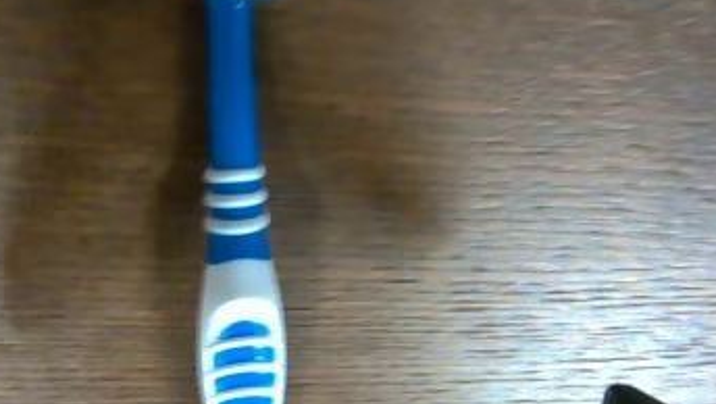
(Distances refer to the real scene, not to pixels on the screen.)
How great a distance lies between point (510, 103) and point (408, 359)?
4.8cm

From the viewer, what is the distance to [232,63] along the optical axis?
91 millimetres

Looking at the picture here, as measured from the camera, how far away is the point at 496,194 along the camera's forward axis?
0.12 m

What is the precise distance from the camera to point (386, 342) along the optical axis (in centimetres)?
12.1

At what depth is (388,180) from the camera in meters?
0.11

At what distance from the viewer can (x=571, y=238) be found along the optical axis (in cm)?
12.2

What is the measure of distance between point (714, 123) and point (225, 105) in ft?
0.27

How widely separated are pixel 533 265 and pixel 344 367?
3.7 cm

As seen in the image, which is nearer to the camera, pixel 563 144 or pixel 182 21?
pixel 182 21

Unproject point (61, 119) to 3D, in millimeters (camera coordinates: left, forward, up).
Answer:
(43, 94, 12)

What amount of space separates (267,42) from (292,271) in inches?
1.49

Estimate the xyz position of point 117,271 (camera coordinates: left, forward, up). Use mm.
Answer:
(39, 105, -11)

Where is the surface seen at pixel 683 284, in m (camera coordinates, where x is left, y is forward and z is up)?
(-0.058, 0.131, -0.015)

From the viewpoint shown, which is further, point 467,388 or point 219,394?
point 467,388

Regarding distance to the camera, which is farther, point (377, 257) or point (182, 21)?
point (377, 257)

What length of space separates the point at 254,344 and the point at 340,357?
0.03 metres

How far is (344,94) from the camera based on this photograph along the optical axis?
103 mm

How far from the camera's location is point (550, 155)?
114 millimetres

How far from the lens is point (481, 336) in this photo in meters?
0.12

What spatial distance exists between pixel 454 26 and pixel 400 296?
0.150 ft

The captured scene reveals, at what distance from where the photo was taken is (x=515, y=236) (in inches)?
4.68
